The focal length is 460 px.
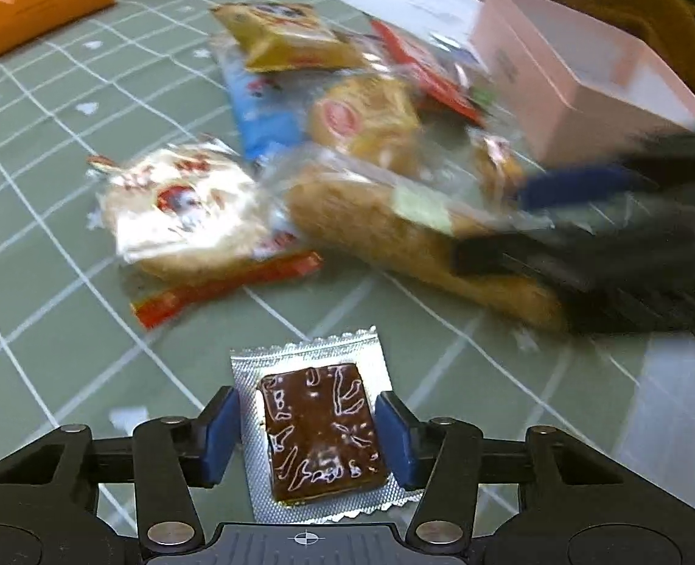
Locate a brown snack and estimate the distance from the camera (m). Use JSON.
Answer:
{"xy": [317, 430], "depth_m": 0.142}

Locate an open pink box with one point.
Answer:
[576, 77]

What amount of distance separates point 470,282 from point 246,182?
113 mm

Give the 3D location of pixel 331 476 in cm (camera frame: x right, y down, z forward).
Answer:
(-0.4, 6.1, 13.5)

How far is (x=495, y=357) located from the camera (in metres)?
0.200

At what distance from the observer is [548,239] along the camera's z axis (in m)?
0.126

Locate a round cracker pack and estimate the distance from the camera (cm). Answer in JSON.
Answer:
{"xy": [181, 210], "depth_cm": 19.2}

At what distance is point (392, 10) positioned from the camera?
1.335 ft

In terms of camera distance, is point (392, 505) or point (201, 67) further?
point (201, 67)

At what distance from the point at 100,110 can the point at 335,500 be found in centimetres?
27.4

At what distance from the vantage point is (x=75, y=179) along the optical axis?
0.725 feet

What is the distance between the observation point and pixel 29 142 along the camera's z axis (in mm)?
234

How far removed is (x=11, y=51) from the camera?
29.9 cm

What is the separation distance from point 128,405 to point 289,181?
11.1 cm

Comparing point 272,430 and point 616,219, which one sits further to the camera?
point 616,219

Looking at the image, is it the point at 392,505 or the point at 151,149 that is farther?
the point at 151,149

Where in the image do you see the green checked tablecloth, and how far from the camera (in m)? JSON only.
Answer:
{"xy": [29, 206], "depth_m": 0.206}

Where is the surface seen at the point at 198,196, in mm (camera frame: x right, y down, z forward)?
(-68, -39, 199)

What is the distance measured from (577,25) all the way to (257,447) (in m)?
0.474

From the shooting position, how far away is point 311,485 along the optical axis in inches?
5.24

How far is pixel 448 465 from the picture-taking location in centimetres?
8.1
